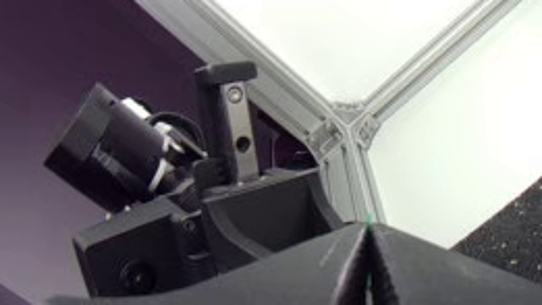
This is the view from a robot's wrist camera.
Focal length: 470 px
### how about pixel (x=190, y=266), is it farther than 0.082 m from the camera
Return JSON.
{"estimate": true}

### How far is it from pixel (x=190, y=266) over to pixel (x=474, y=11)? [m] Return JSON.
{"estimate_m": 0.686}

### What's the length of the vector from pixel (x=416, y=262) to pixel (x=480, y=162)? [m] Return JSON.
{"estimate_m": 0.529}

